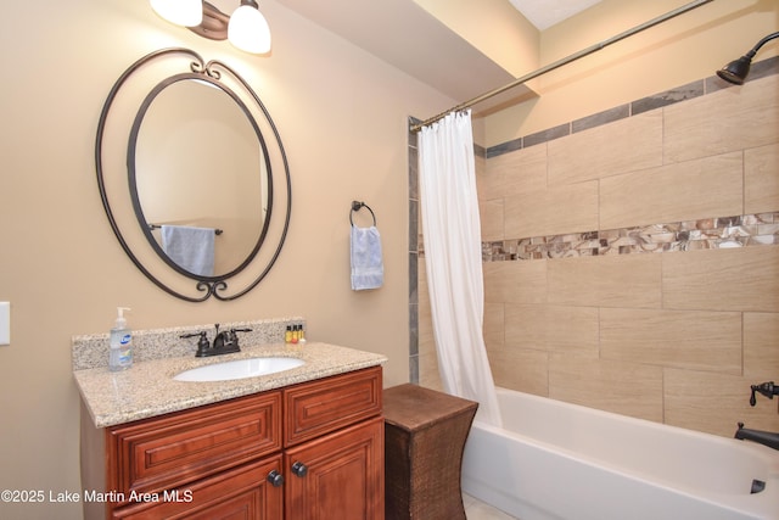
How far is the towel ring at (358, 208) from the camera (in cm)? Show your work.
Edges: (349, 216), (375, 216)
Real size ≈ 14.5 cm
Apparent size = 375 − 349 = 26 px
Focal length ≈ 360 px
Depth = focal length × real size / apparent size = 360 × 14.5 / 26 = 200.8 cm
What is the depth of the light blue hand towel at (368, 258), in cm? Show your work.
Edges: (367, 227), (366, 290)
Real size ≈ 33.6 cm
Apparent size = √((367 − 366)² + (290 − 227)²) = 63 px
Depth = focal length × real size / apparent size = 360 × 33.6 / 63 = 192.0 cm
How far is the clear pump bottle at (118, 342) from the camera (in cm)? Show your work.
Edges: (120, 306), (120, 370)
Real size ≈ 20.1 cm
Apparent size = 370 − 306 = 64 px
Depth = focal length × real size / apparent size = 360 × 20.1 / 64 = 113.1 cm
